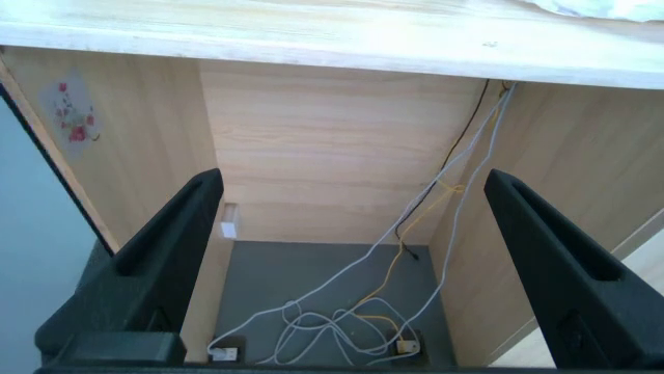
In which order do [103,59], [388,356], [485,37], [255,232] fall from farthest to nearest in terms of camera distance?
[255,232]
[388,356]
[103,59]
[485,37]

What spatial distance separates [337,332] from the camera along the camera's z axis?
3.755 feet

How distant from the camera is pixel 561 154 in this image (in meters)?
0.704

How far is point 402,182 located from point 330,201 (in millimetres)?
242

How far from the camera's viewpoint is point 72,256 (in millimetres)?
1240

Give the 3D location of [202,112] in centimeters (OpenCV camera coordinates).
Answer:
(-32.3, -21.4, 89.9)

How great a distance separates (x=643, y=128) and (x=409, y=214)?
0.747 metres

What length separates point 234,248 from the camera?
4.293ft

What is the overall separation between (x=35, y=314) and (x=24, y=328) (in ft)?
0.143

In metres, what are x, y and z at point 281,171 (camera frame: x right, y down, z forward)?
(-0.150, -0.077, 1.088)

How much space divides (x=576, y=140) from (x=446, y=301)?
0.714 metres

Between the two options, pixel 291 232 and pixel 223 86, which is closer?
pixel 223 86

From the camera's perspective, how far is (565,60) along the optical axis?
319 mm

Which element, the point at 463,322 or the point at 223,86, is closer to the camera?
the point at 223,86

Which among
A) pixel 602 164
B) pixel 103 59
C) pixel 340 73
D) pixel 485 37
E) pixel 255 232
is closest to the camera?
pixel 485 37

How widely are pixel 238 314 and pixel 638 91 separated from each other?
112.4cm

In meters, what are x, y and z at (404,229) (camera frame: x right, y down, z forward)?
(0.269, 0.116, 1.309)

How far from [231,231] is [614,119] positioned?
985 mm

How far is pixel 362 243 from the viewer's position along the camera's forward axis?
4.472ft

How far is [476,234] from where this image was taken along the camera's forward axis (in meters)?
1.021

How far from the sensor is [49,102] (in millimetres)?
389

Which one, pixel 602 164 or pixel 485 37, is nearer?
pixel 485 37

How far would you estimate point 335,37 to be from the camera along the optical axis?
317mm
